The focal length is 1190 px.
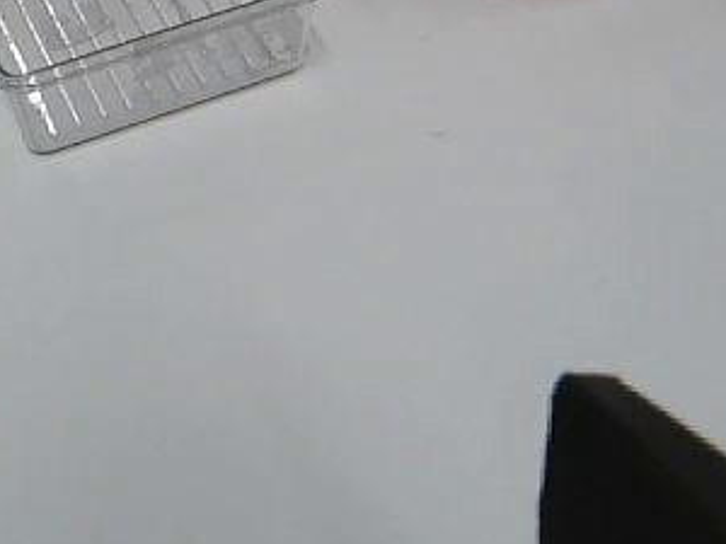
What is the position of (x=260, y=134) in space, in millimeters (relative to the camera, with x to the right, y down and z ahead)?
(-41, -55, 474)

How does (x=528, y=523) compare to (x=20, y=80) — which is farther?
(x=20, y=80)

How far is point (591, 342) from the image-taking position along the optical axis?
43.1 cm

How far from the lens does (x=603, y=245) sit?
455mm

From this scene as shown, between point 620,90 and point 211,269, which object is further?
point 620,90

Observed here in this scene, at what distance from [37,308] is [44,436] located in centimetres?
5.1

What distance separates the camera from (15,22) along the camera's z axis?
501mm

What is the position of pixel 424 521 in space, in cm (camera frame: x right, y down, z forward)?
(1.8, 7.7, 38.8)

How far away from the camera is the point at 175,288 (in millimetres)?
429

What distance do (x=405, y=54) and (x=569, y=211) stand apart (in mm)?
100

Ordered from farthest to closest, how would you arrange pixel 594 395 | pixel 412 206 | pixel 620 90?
pixel 620 90 → pixel 412 206 → pixel 594 395

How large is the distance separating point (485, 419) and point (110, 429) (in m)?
0.124

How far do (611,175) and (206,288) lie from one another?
0.163 meters

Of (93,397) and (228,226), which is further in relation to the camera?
(228,226)

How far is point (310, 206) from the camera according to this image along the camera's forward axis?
455 mm

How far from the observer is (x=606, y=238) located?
0.457 m

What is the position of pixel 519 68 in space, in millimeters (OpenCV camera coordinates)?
(65, -85, 505)

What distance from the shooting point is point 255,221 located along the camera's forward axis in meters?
0.449

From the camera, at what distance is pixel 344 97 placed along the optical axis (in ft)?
1.603

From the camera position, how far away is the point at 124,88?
455 millimetres

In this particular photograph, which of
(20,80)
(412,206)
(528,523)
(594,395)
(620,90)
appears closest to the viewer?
(594,395)
